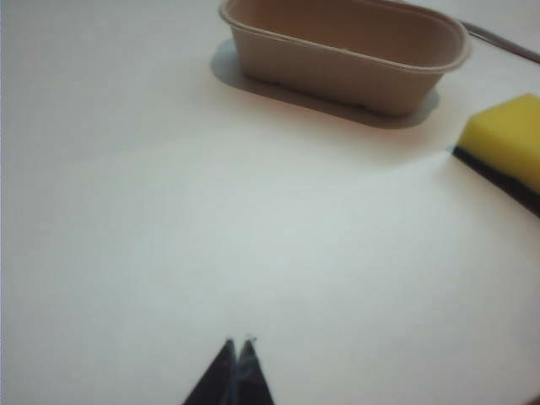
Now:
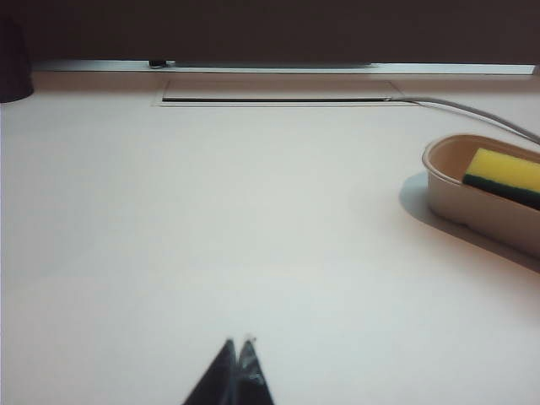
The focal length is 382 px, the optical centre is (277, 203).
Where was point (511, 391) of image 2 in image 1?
[318, 238]
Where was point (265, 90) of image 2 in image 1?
out of view
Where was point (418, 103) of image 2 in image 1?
out of view
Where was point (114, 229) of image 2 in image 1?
out of view
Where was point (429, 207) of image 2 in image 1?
[243, 70]
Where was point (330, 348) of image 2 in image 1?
[121, 247]
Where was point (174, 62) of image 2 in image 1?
out of view
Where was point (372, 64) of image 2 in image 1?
out of view
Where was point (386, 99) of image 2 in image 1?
out of view
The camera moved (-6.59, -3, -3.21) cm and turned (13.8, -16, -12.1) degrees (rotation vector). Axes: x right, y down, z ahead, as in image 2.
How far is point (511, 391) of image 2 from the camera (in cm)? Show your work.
In image 1: (318, 238)
Lens distortion: small
Corrected for the turn = (318, 238) rotated by (-13.8, 16, 12.1) degrees = (418, 362)
Shift in x = 418 − 511 = -93 px
Pixels from centre = 418 − 277 = 141 px
Depth = (focal length × move right − pixels from centre × move ahead) ÷ shift = (382 × (-6.59) − 141 × (-3.21)) ÷ (-93) = (-2517.38 − (-452.61)) ÷ (-93) = -2064.77 ÷ (-93) = 22.2 cm
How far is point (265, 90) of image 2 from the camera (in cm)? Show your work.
In image 1: out of view, so can't triangulate
Estimated depth ≈ 62.1 cm
